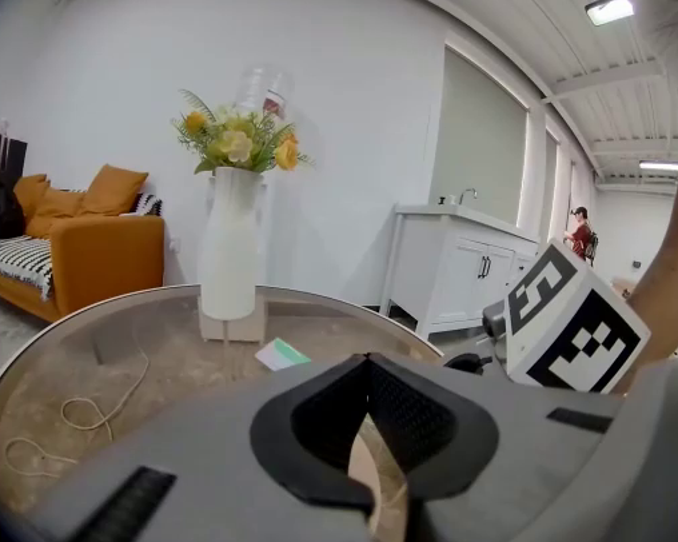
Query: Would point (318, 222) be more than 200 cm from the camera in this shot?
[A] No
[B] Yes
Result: A
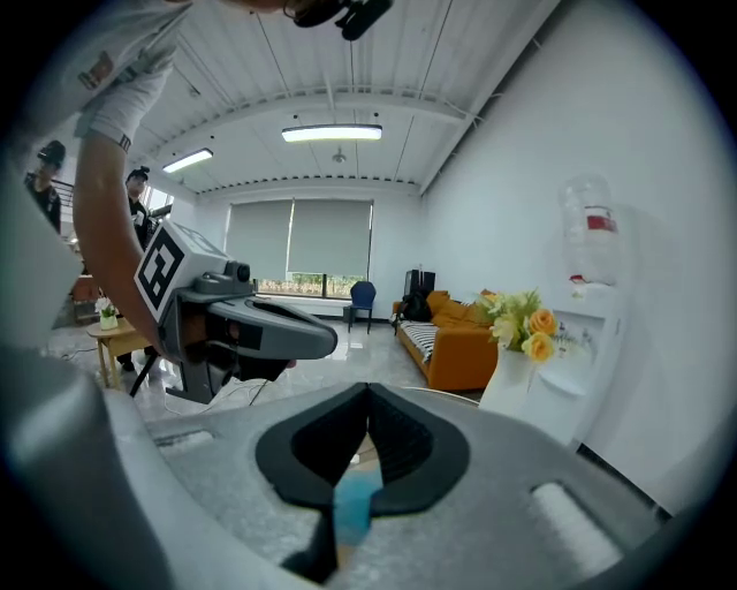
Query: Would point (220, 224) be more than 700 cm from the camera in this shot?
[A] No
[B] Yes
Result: A
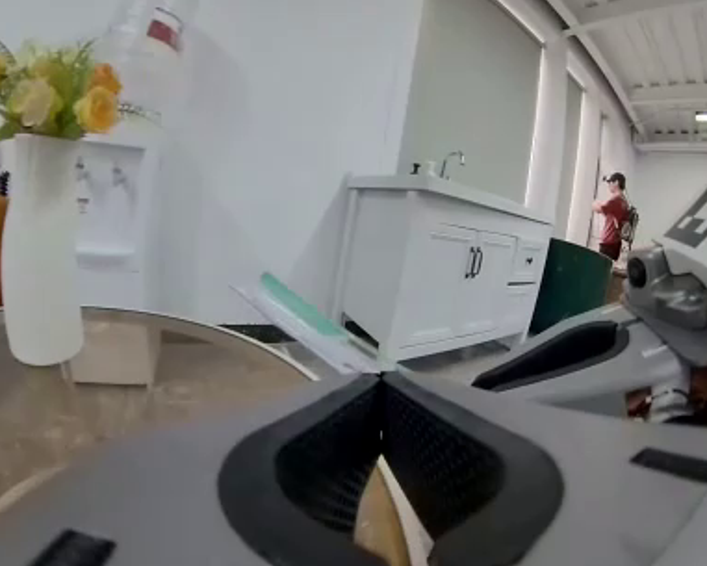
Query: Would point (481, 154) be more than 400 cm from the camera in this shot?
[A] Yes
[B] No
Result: B
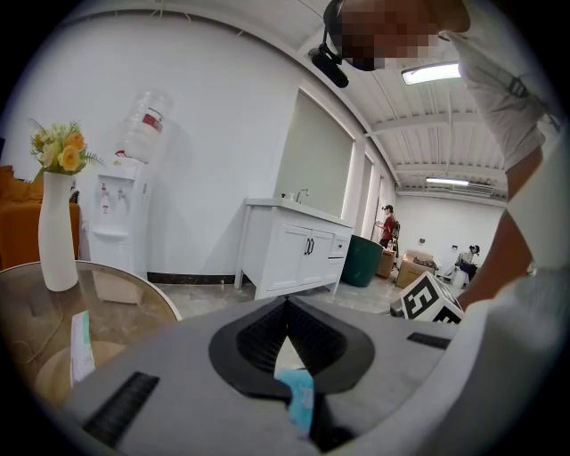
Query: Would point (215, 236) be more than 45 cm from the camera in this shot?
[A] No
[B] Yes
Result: B
